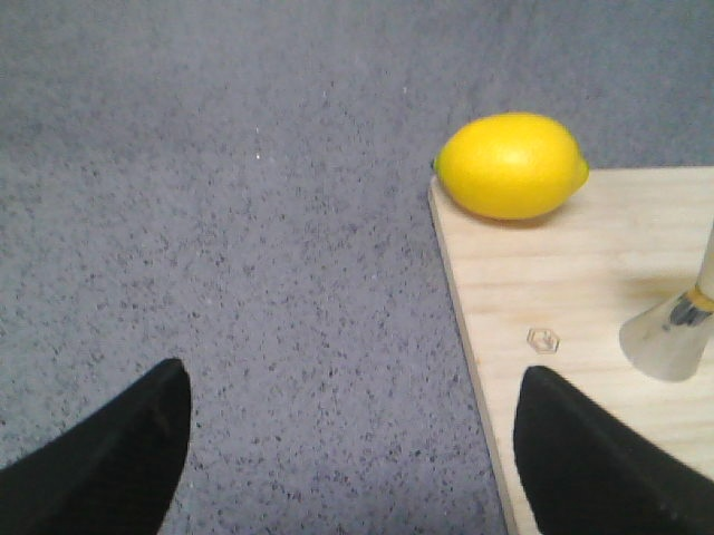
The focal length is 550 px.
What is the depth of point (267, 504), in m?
0.26
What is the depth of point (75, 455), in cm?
7.6
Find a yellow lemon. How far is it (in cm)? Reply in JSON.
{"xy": [511, 166], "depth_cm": 31.5}
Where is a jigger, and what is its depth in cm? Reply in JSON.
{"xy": [663, 340], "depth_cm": 28.5}
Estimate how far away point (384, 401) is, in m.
0.29
